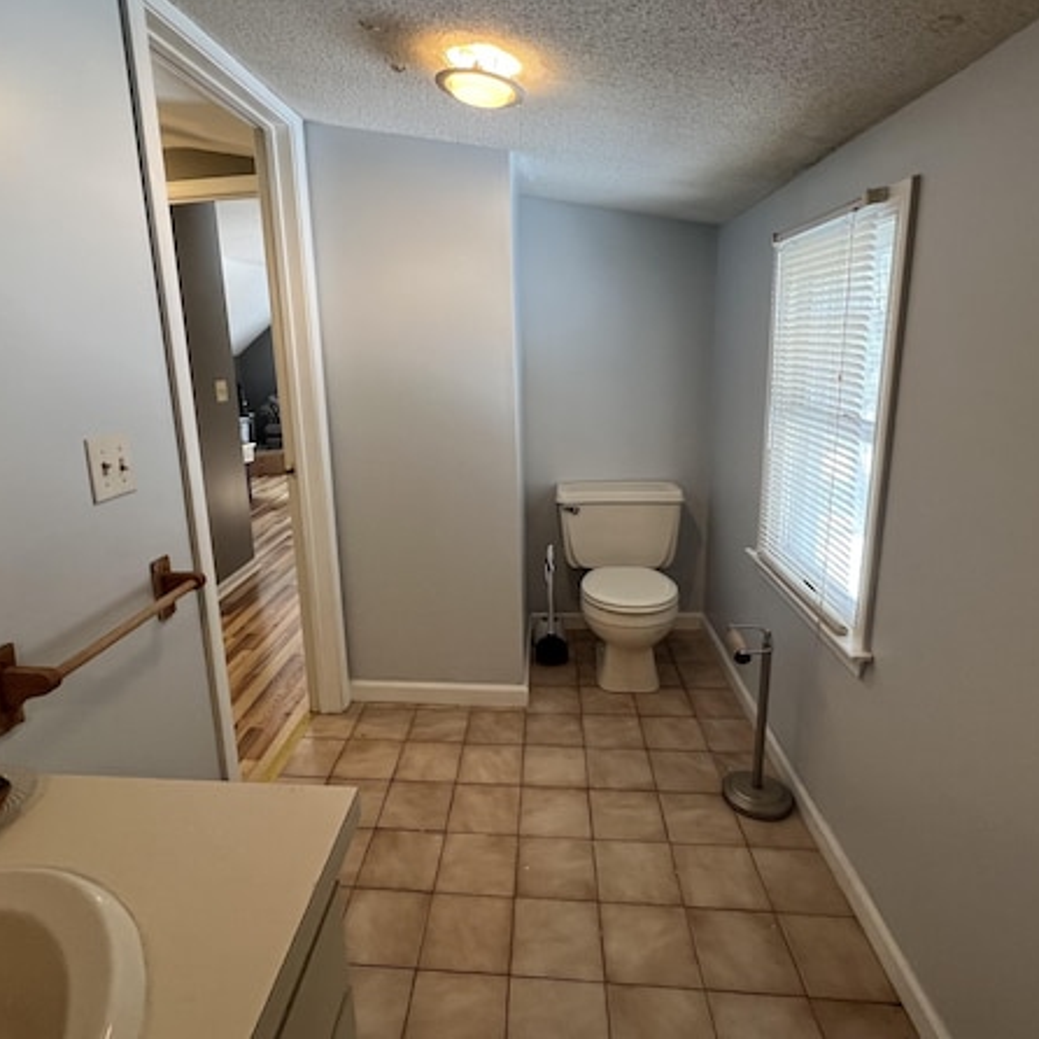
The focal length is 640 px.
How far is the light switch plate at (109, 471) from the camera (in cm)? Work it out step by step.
Opposite edges: (104, 437), (115, 499)
Real span ≈ 11.4 cm
Span in pixels = √((115 - 104)² + (499 - 437)²) = 63 px
Depth = focal length × real span / span in pixels = 640 × 11.4 / 63 = 115.8 cm
